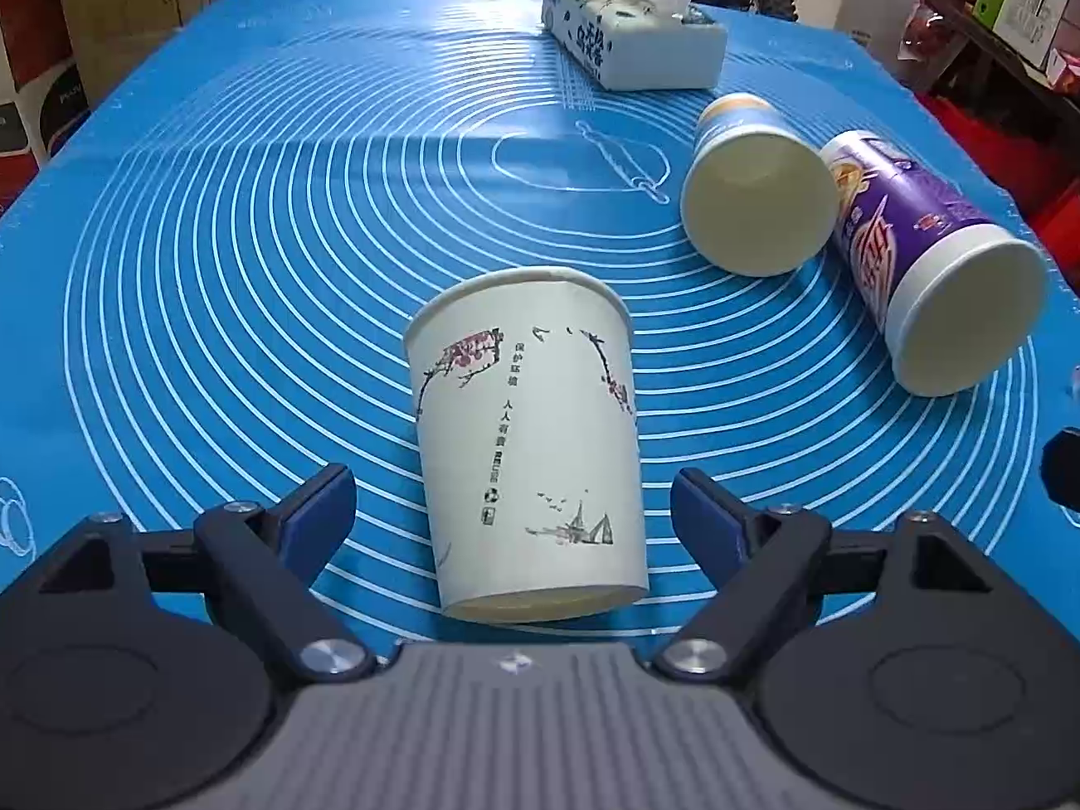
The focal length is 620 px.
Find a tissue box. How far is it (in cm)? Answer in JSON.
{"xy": [629, 46], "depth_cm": 36.4}
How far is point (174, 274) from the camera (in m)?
0.248
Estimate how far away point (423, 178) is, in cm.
30.3
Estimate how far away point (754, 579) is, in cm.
7.6
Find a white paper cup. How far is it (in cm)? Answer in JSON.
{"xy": [522, 390], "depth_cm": 13.9}
